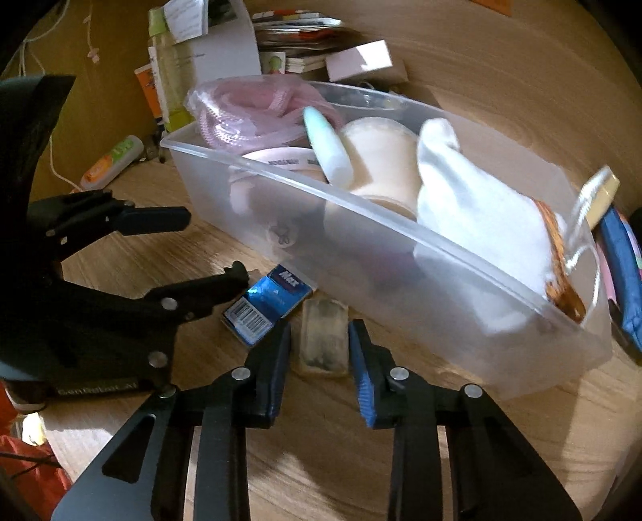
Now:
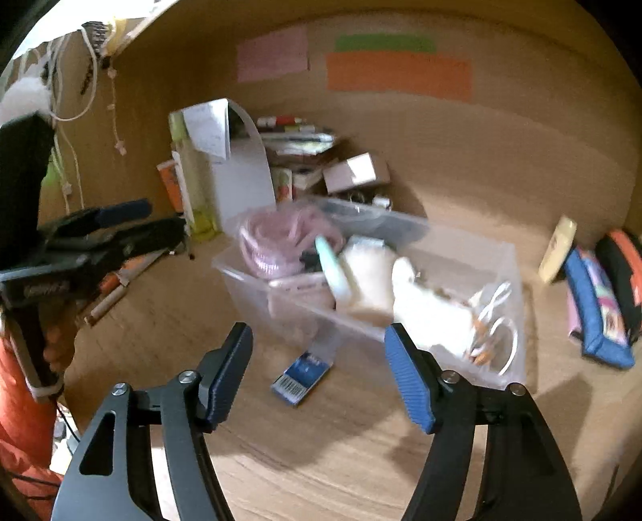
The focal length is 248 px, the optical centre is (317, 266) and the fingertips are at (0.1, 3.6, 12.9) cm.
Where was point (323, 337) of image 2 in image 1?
[306, 245]
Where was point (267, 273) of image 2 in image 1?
[230, 144]
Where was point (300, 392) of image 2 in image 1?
[263, 327]
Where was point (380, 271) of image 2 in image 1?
[398, 149]
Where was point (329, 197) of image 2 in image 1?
[330, 83]
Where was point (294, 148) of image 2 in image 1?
[291, 27]
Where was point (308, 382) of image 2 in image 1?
[277, 311]
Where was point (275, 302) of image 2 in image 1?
[238, 183]
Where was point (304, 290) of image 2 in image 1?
[281, 165]
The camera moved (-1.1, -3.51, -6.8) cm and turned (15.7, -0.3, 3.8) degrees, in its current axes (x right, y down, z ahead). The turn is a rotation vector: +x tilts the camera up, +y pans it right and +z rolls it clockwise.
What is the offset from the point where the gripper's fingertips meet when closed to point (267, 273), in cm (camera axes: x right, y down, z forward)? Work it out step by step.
Same point in image 1: (230, 144)
Lens distortion: too large to triangulate
Depth ≈ 20.6 cm
Right of the camera = (x - centre x) * depth / focal length = (267 - 317) * 20.6 / 248 = -4.2 cm
Down from the camera = (y - centre y) * depth / focal length = (273 - 266) * 20.6 / 248 = 0.6 cm
From the fingertips = (right, down, depth) - fingertips = (-4.2, 0.6, 20.6) - (0.1, 3.6, 12.9) = (-4.3, -3.0, 7.7) cm
Would the fingertips close on that exact spot? no
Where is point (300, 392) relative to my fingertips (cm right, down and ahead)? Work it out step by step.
Same point in image 1: (263, 327)
Lens distortion: small
Corrected for the turn = (263, 327) rotated by (-15.7, 0.3, -3.8) degrees = (265, 410)
Shift in x = 265 - 300 = -35 px
Pixels from centre = 265 - 317 = -52 px
Depth = (focal length * move right - pixels from centre * move ahead) / shift = (248 * (-1.1) - (-52) * (-6.8)) / (-35) = (-272.8 - 353.6) / (-35) = -626.4 / (-35) = 17.9 cm
Right of the camera ≈ -1.3 cm
Down from the camera ≈ 10.1 cm
From the fingertips = (right, down, depth) - fingertips = (-1.3, 10.1, 17.9) - (0.1, 3.6, 12.9) = (-1.4, 6.5, 5.0) cm
Would the fingertips close on that exact spot? no
